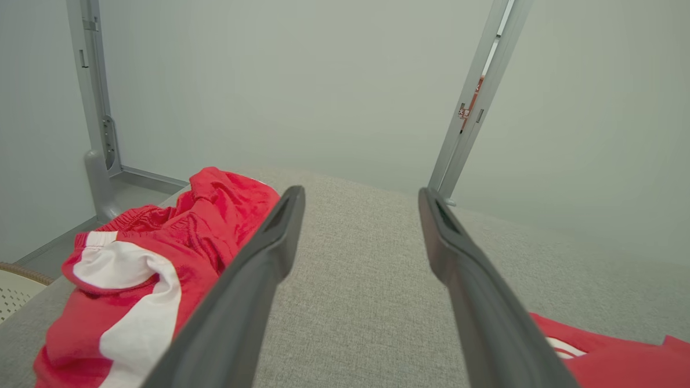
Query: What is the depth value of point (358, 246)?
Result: About 13.5 in.
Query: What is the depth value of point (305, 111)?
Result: About 30.0 in.
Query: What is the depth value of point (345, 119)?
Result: About 29.7 in.
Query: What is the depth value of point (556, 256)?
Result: About 16.2 in.
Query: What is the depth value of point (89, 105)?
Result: About 23.8 in.
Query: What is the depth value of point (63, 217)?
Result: About 24.3 in.
